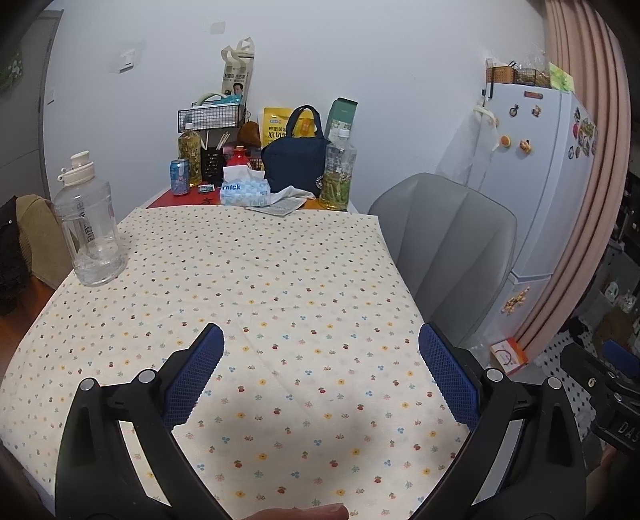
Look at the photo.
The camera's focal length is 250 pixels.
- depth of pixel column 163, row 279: 36 cm.
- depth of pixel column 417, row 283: 73 cm.
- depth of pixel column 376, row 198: 117 cm.
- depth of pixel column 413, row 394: 24 cm.
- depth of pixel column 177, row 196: 69 cm.
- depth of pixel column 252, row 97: 85 cm.
